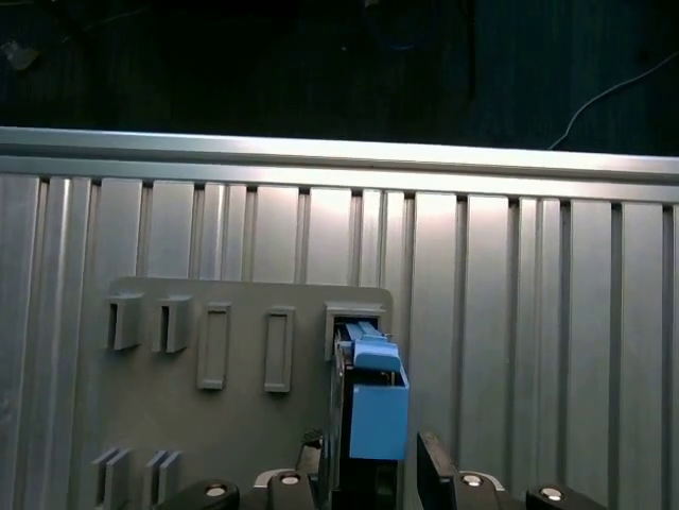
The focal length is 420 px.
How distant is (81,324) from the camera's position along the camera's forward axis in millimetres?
309

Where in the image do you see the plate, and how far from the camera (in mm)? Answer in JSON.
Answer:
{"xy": [245, 426], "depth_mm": 298}

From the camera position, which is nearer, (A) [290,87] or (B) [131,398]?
(B) [131,398]

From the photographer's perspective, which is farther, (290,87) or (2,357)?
(290,87)

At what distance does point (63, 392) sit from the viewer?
12.07 inches

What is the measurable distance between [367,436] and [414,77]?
114.3 cm

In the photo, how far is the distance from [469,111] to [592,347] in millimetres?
950

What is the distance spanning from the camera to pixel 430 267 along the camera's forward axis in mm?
314

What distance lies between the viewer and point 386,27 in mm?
1141

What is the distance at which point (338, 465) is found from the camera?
0.16 metres

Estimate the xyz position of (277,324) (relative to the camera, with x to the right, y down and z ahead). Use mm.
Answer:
(-44, 45, 295)

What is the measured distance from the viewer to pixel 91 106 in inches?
44.91

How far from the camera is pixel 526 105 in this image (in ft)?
3.69

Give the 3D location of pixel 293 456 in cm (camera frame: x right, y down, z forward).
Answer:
(-3.3, 14.0, 29.8)

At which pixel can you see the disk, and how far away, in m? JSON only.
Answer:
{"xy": [371, 420], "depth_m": 0.153}

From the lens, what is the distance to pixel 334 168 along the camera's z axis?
31.7 centimetres

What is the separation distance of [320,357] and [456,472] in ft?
0.63

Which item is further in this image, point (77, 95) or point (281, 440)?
point (77, 95)

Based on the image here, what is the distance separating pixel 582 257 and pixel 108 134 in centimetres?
36.9
